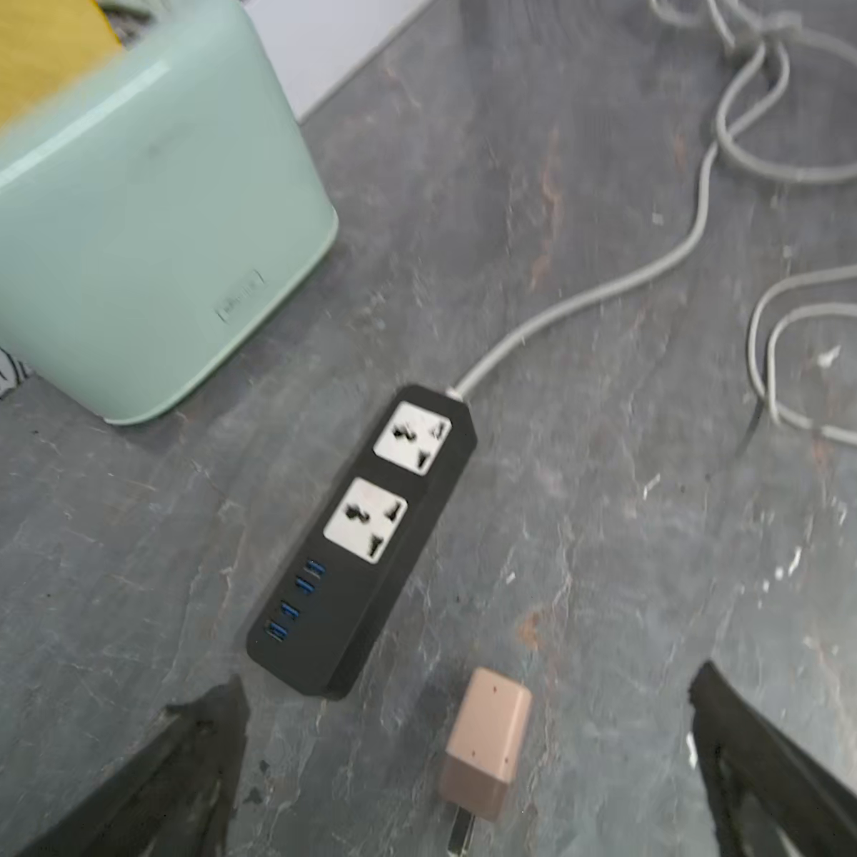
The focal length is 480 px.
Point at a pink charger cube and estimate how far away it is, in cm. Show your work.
Location: (487, 742)
Edges: (449, 736), (520, 753)
Size in pixels = √((520 − 449)² + (753 − 736)²) = 73 px
True size ≈ 2.8 cm
Depth = focal length × true size / size in pixels = 480 × 2.8 / 73 = 18.4 cm
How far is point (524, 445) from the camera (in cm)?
29.0
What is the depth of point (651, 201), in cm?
37.1
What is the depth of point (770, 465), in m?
0.261
